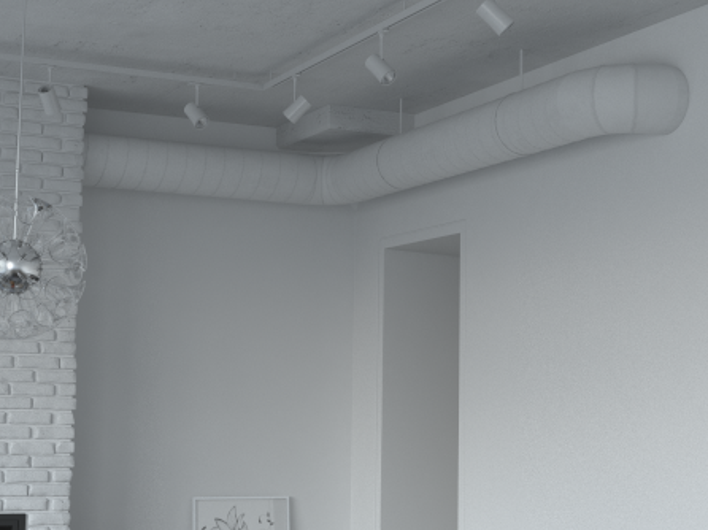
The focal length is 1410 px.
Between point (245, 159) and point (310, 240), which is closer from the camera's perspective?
point (245, 159)

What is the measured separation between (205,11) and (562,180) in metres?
2.00

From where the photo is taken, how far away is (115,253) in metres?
8.49

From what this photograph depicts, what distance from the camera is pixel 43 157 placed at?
7746mm

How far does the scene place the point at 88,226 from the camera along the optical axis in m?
8.44

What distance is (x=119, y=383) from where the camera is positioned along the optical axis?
844cm

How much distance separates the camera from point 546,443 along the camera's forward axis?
23.3 ft

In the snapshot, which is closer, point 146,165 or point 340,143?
point 146,165

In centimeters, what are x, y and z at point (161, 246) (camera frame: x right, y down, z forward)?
(-119, -11, 863)

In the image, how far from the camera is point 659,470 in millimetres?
6296

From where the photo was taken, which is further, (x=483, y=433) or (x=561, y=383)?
(x=483, y=433)

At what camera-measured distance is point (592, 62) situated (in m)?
6.94

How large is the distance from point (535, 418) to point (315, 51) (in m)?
2.17

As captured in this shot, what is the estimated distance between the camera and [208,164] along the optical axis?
8293 mm

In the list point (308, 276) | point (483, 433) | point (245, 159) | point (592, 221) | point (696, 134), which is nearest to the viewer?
point (696, 134)

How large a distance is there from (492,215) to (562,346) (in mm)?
991

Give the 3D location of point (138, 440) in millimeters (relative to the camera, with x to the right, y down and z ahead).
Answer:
(-1298, 1057, 8461)

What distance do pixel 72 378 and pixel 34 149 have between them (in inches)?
50.4

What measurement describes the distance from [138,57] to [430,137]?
62.4 inches

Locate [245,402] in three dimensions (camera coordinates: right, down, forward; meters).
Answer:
(-0.68, 0.86, 8.78)

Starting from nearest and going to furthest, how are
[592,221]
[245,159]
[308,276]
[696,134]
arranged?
[696,134]
[592,221]
[245,159]
[308,276]

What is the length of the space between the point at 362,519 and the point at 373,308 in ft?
4.37

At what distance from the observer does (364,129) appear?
8422 millimetres
